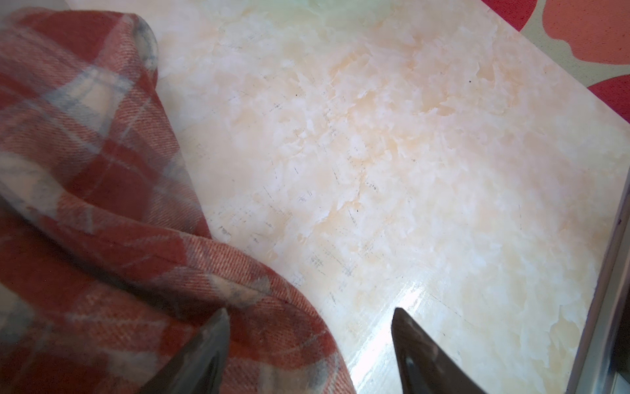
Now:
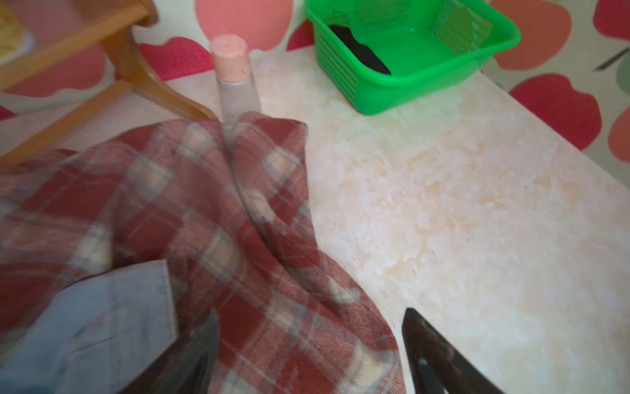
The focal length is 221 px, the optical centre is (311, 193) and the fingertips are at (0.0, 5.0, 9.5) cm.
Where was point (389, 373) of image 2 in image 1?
[326, 389]
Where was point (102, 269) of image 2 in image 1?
out of view
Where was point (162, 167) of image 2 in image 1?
out of view
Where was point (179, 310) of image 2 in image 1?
out of view
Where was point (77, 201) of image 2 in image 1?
out of view
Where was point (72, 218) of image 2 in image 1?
out of view
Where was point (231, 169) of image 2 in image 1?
out of view
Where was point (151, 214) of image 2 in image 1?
out of view
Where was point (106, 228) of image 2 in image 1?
out of view
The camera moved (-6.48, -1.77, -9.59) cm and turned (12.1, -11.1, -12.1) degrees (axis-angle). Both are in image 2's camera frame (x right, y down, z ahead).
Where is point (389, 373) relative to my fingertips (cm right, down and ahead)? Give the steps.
Same point in image 1: (326, 389)
Lens distortion: small
Corrected for the turn = (326, 389) rotated by (-12.1, 11.1, 12.1) degrees = (320, 501)
Parallax in y = 501 - 373 = 128 px
Pixels from centre = 501 - 193 = 308 px
Depth = (focal length × move down - pixels from centre × move ahead) / parallax = (221 × (-1.77) - 308 × (-9.59)) / 128 = (-391.17 - (-2953.72)) / 128 = 2562.55 / 128 = 20.0 cm
Right of the camera ≈ 7.1 cm
Down from the camera ≈ 15.3 cm
Offset = (right, down, depth) - fingertips = (7.1, 15.3, 20.0) - (0.0, 5.0, 9.5) = (7.1, 10.3, 10.5) cm
Between the fingers? no
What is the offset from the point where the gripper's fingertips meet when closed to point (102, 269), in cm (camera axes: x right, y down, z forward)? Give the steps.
Same point in image 1: out of view, so can't triangulate
Depth ≈ 20.3 cm
Right of the camera ≈ -19.3 cm
Down from the camera ≈ 6.6 cm
Offset = (right, down, depth) - fingertips = (-19.3, 6.6, 20.3) - (0.0, 5.0, 9.5) = (-19.3, 1.6, 10.8) cm
Between the fingers? no
